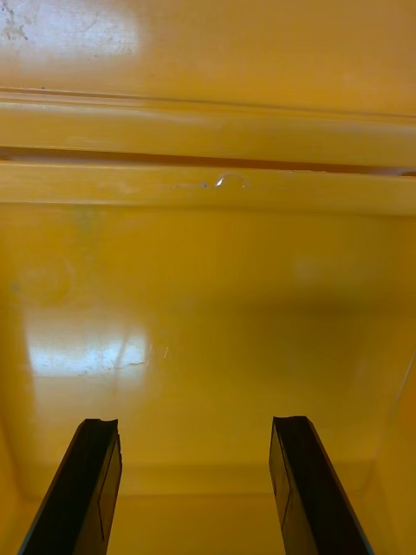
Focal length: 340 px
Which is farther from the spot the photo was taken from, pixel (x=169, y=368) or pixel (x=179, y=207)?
Pixel (x=169, y=368).

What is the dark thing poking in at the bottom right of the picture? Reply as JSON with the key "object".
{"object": "gripper finger"}

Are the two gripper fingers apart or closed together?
Apart

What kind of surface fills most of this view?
Shiny yellow-orange plastic

